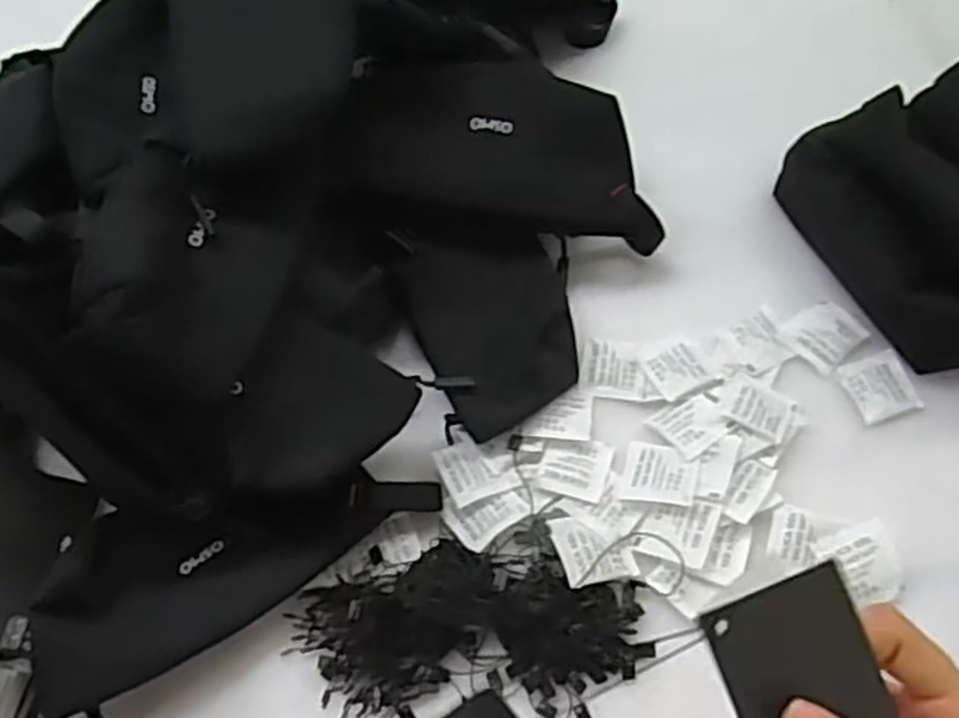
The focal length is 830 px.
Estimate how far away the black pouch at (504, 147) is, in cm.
52.7
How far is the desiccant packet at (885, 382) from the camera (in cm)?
49.7
